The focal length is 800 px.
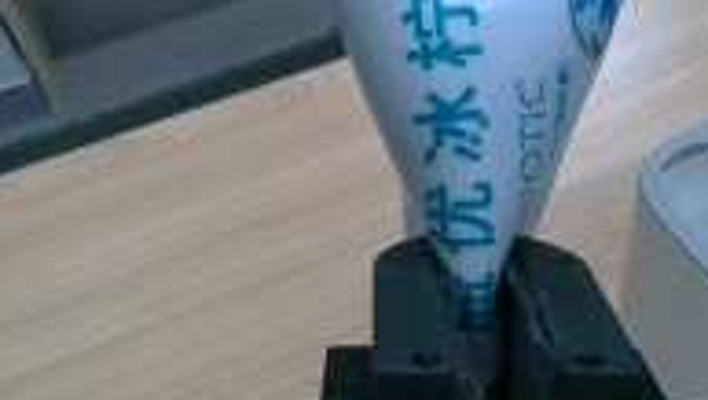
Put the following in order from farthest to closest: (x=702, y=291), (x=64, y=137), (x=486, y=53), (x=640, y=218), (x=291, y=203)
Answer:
(x=64, y=137)
(x=291, y=203)
(x=640, y=218)
(x=702, y=291)
(x=486, y=53)

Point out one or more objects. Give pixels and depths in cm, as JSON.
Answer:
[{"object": "tube", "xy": [493, 23], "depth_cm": 8.8}]

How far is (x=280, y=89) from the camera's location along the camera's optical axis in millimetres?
460

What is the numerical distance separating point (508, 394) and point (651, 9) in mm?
433

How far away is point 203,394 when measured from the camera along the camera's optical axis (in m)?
0.325

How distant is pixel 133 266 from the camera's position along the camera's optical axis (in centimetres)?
37.9

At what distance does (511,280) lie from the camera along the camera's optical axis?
0.095 meters

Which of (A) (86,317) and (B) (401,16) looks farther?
(A) (86,317)

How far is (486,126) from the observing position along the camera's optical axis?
0.301 feet

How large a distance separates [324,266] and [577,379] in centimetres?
29.4

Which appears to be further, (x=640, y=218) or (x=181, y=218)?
(x=181, y=218)

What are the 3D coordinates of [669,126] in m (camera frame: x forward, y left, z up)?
(0.405, -0.162, 0.038)

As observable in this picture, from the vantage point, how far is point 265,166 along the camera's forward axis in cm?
41.6

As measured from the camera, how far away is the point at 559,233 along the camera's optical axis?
36.4 centimetres

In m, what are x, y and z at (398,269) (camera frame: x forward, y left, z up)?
(0.096, -0.005, -0.009)

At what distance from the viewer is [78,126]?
1.351m

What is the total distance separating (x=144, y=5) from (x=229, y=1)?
0.549 ft
